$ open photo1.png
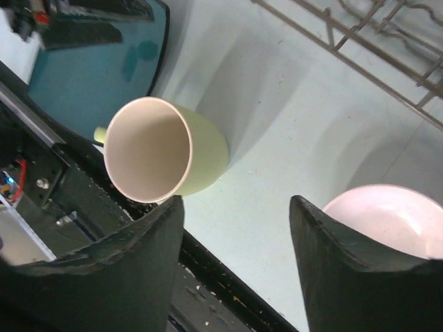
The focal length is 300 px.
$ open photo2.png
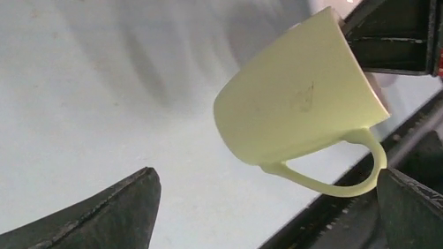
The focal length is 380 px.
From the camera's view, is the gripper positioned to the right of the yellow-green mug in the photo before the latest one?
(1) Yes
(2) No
(1) Yes
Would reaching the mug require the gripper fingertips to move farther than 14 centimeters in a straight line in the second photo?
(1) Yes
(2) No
(2) No
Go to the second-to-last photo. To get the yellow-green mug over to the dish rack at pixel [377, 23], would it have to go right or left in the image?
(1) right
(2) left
(1) right
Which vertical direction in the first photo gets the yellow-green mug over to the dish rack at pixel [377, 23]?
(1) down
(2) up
(2) up
